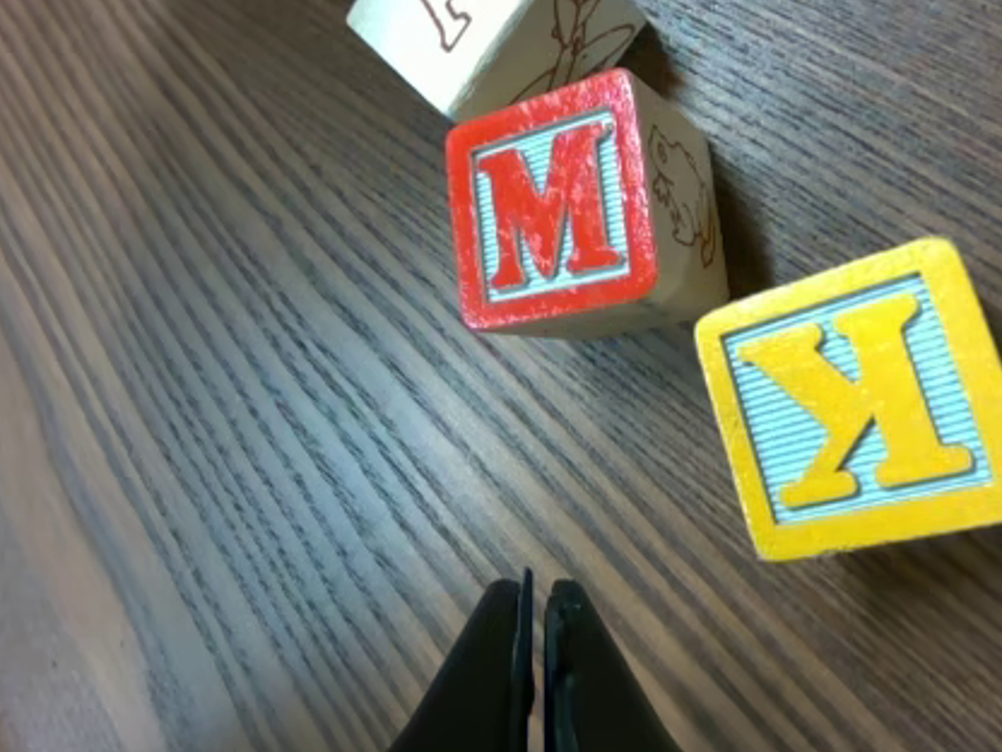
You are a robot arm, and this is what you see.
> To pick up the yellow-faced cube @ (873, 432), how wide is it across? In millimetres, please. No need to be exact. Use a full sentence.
The real-world width of the yellow-faced cube @ (873, 432) is close to 29 mm.
